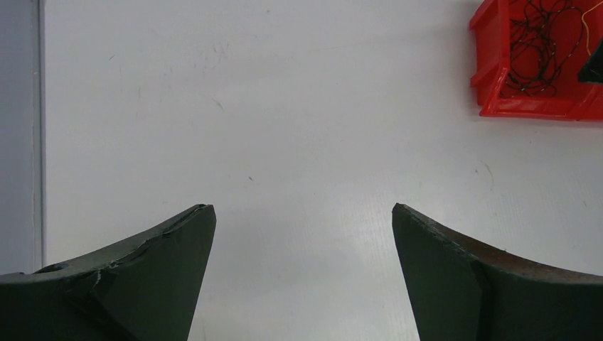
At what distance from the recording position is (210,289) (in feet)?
1.32

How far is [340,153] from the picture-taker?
16.77 inches

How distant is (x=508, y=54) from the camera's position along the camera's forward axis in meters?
0.35

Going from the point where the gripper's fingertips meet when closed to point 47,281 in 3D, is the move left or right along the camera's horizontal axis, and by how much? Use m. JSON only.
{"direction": "left", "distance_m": 0.045}

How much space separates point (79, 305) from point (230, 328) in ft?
1.24

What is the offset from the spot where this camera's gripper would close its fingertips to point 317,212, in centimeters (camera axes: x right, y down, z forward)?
(1.7, 3.3, 26.4)

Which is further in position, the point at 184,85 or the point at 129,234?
the point at 184,85

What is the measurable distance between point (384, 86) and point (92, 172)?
437 millimetres

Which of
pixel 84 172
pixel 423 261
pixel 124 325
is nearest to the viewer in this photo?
pixel 124 325

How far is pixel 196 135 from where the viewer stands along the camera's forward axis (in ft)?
1.45

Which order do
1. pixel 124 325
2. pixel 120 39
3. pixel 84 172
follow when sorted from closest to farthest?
pixel 124 325 → pixel 84 172 → pixel 120 39

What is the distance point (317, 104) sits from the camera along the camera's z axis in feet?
1.44

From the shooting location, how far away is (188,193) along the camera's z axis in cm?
42.8

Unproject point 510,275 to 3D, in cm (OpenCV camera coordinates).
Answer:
(4.4, 2.2, 6.6)

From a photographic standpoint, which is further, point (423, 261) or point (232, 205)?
point (232, 205)

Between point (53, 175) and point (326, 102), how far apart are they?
0.41 meters

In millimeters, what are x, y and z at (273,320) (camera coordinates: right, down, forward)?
(-41, 187, 392)

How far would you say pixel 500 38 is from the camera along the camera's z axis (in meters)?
0.36

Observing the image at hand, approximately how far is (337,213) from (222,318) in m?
0.20

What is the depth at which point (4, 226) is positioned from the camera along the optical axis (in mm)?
440

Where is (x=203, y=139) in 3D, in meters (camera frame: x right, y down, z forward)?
(-0.147, -0.049, 0.440)

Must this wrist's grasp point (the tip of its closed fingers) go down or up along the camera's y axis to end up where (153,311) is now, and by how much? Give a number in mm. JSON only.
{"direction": "down", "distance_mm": 22}

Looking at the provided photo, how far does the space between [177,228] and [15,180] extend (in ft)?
1.72

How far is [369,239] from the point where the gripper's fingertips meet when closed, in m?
0.28

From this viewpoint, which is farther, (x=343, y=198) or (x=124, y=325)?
(x=343, y=198)

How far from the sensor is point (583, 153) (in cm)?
41.0

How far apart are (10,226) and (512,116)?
2.354 feet
